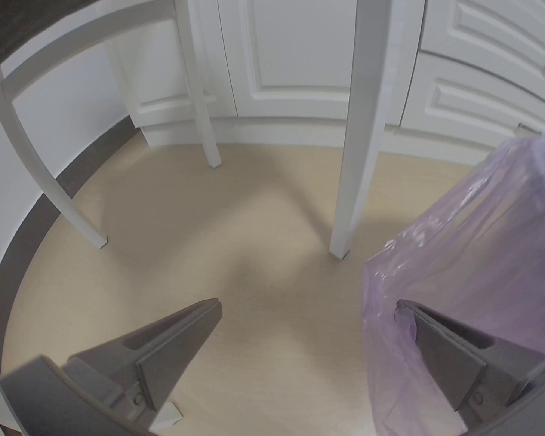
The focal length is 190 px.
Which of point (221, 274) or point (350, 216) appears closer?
point (350, 216)

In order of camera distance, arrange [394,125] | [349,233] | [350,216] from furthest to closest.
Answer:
[394,125] → [349,233] → [350,216]

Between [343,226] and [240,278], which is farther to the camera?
[240,278]

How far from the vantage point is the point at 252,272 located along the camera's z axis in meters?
0.289

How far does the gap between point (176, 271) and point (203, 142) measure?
288mm

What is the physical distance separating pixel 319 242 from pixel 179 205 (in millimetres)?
302

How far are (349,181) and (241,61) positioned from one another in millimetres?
385

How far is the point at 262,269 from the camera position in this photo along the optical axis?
289 mm

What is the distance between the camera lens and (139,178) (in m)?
0.509

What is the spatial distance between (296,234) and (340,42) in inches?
14.80

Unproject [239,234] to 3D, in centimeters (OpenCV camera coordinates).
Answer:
(-5.8, 2.8, 33.8)

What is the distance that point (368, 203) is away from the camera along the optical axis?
1.113ft

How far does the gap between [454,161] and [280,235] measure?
52.3 centimetres

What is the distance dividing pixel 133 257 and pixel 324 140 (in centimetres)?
50.4

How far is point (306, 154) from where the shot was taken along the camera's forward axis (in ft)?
1.534

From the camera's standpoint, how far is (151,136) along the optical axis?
1.956ft

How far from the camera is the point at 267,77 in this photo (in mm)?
368

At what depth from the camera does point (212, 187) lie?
0.431m

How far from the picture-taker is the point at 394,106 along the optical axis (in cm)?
33.3

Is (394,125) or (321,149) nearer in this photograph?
(394,125)

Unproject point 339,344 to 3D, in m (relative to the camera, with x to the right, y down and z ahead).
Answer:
(0.077, 0.157, 0.206)

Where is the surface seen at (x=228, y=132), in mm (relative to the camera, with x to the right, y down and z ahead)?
(-130, -238, 519)

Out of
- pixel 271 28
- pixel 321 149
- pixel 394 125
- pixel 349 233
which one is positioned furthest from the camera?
pixel 321 149
